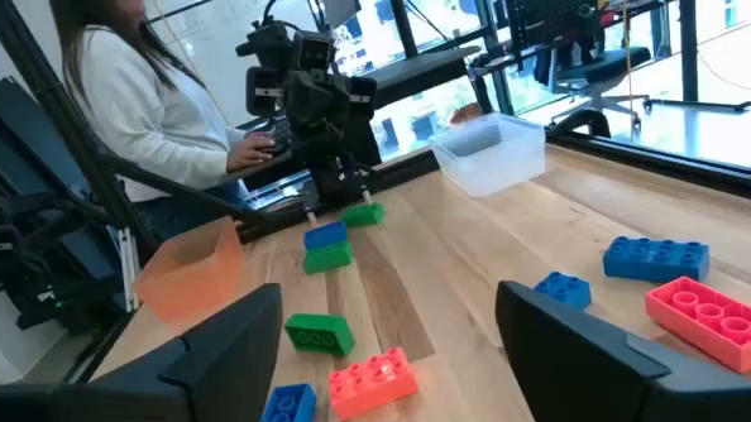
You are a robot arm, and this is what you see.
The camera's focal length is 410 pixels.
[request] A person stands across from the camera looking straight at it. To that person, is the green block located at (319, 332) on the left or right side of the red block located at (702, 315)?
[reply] right
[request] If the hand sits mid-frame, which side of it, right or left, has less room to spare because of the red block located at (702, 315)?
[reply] right
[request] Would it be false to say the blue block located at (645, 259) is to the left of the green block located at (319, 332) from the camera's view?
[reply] yes
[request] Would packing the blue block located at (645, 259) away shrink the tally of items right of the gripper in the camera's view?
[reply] yes
